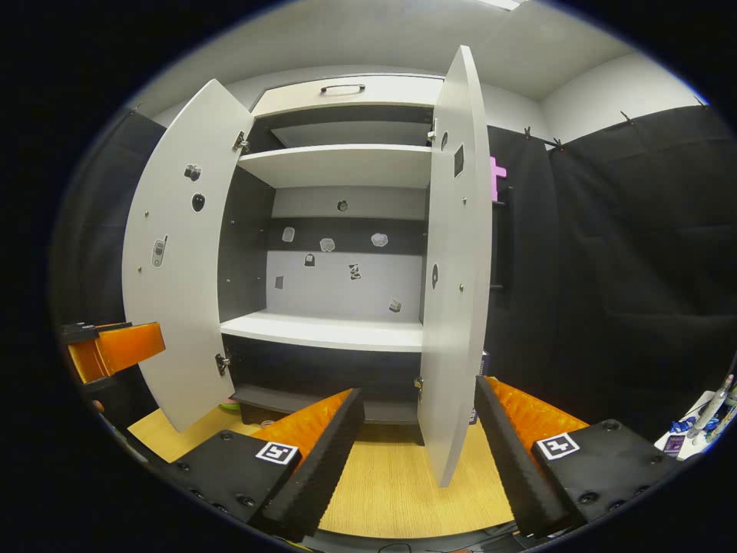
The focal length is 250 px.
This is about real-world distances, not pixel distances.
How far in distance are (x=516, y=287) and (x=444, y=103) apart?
0.880 meters

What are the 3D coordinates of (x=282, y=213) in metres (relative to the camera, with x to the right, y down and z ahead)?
(-0.298, -0.241, 0.777)

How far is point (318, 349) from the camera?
800 mm

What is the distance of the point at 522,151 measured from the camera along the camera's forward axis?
936 millimetres

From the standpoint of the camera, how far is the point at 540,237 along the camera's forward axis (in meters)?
0.906

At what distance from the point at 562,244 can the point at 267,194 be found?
4.126 ft

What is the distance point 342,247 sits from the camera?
0.777 metres

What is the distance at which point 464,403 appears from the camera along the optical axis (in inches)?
8.23

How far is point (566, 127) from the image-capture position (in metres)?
0.927

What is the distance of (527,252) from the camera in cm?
91.5

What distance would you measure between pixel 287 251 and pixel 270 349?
376 millimetres

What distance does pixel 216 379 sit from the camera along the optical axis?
0.435 m

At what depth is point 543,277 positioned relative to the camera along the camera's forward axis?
89.7 cm

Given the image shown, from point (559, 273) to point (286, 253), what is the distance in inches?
45.44

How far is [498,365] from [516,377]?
12.9 centimetres

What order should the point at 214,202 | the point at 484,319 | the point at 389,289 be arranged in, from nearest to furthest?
the point at 484,319, the point at 214,202, the point at 389,289

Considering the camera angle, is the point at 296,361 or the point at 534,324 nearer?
the point at 296,361

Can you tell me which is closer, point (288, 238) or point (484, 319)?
point (484, 319)

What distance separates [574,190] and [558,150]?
338 millimetres

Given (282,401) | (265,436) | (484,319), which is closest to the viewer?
(265,436)

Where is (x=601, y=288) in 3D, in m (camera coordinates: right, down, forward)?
(0.961, 0.050, 0.677)

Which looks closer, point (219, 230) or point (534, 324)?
point (219, 230)

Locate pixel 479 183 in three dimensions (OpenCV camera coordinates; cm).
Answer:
(10.2, -10.2, 20.1)
